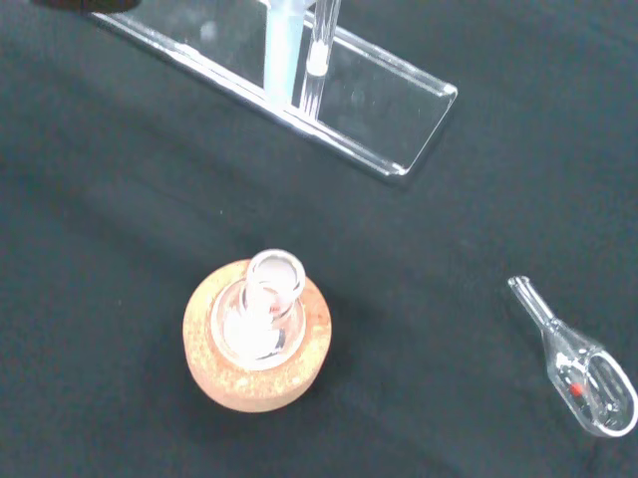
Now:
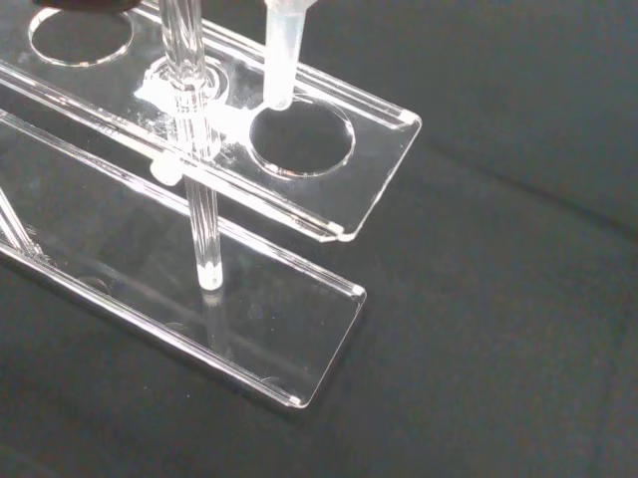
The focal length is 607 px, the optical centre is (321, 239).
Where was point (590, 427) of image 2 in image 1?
out of view
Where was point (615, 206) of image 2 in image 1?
out of view
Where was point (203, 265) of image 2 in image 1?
[318, 42]
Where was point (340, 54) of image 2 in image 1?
out of view
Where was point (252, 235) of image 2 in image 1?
[354, 38]
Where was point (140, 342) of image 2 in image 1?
[254, 112]
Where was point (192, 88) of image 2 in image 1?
out of view
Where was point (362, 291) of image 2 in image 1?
[453, 90]
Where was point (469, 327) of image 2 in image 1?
[549, 130]
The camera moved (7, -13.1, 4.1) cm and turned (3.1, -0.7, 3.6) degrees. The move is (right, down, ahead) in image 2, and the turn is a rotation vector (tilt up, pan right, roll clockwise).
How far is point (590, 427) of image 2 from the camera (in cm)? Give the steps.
In image 1: out of view, so can't triangulate
Depth ≈ 39.9 cm
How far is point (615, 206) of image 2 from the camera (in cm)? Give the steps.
In image 1: out of view, so can't triangulate
Depth ≈ 50.3 cm
